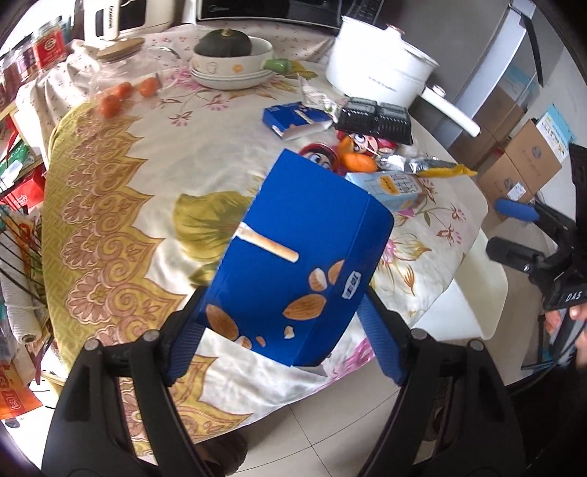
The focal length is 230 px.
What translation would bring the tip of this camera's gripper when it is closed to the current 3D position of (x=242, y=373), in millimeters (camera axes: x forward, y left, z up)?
(29, 34, -84)

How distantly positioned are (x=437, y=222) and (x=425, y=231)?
43 millimetres

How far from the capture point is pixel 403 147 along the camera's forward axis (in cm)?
30.0

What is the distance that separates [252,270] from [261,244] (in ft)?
0.04

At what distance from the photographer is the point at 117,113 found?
273 mm

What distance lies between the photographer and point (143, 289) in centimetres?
17.3

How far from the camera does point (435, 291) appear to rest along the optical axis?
22.8 cm

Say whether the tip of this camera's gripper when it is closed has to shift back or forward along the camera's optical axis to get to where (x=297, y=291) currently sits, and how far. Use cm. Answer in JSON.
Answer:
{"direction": "back", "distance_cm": 4.1}

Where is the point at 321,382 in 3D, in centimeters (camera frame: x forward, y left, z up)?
(17.3, -3.5, -14.1)

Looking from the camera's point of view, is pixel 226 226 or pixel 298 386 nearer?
pixel 298 386

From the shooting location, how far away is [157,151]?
250 millimetres

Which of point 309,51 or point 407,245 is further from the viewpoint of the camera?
point 309,51

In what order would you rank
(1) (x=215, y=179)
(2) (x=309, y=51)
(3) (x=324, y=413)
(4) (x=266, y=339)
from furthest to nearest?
(2) (x=309, y=51)
(3) (x=324, y=413)
(1) (x=215, y=179)
(4) (x=266, y=339)

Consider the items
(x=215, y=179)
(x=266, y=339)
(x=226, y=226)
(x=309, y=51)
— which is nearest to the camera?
(x=266, y=339)

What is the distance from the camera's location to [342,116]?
27.4cm

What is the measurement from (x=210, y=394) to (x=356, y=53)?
545 millimetres

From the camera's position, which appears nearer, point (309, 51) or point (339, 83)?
point (339, 83)

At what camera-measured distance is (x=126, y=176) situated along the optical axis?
8.75 inches

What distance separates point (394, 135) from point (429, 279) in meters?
0.19

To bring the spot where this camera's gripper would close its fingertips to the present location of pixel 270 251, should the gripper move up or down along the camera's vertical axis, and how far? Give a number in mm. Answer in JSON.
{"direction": "up", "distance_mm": 27}

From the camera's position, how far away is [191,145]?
0.870ft

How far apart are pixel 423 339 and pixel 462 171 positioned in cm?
25.9

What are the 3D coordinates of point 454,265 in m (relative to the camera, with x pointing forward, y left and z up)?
(0.251, -0.243, -0.049)

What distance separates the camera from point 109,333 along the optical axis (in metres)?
0.14

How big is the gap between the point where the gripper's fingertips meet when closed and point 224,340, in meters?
0.09

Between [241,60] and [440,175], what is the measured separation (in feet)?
1.13

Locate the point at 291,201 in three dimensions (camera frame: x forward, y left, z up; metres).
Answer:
(0.095, -0.003, 0.012)
